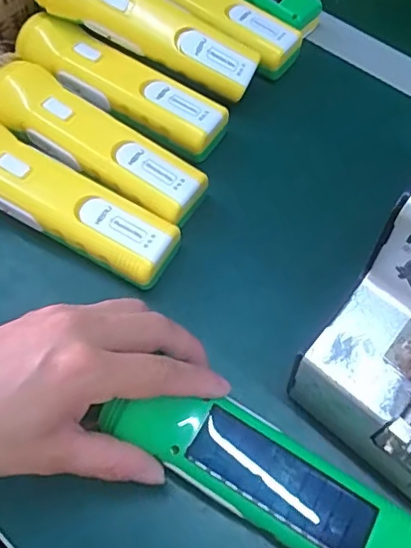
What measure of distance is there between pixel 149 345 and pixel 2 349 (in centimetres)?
6.5

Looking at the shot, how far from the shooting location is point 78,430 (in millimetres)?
270

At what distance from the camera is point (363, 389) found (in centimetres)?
24.9

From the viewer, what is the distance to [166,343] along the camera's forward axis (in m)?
0.284

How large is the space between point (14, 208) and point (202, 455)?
0.190 meters

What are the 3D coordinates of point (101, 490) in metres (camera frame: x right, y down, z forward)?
(-0.054, 0.113, 0.319)

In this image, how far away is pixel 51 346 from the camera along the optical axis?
0.253 metres

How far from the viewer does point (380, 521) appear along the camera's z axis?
27.1 centimetres

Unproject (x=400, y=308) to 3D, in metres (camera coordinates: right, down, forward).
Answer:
(0.094, 0.016, 0.262)

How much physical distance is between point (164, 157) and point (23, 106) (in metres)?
0.101

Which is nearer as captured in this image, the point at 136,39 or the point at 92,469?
the point at 92,469

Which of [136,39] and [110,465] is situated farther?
[136,39]

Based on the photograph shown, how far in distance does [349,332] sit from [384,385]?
27 millimetres

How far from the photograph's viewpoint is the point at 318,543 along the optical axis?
0.270m

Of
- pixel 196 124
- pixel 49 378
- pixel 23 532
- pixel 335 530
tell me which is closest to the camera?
pixel 49 378

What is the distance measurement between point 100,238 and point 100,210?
0.019m

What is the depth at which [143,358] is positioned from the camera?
26.8 centimetres

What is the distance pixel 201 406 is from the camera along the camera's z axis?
28.9 centimetres

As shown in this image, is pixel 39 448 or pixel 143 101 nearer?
pixel 39 448

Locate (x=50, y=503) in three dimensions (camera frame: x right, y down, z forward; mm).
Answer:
(-80, 118, 317)

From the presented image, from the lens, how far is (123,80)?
15.44 inches

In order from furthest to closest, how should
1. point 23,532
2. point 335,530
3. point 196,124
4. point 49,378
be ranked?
point 196,124
point 23,532
point 335,530
point 49,378

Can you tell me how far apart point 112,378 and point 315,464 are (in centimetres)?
11.0
